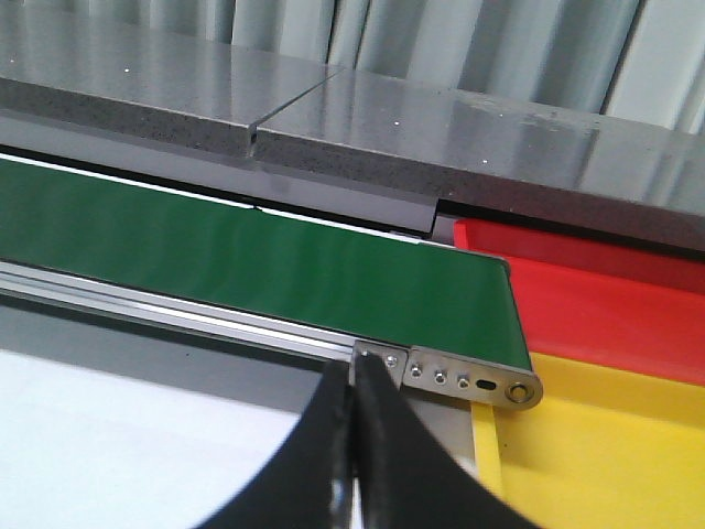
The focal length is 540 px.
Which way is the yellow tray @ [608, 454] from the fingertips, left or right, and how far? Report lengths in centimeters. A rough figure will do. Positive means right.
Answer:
+17
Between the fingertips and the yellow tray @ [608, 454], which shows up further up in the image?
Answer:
the fingertips
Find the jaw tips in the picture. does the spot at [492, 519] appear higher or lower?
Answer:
lower
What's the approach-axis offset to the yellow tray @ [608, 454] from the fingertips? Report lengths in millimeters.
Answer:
198
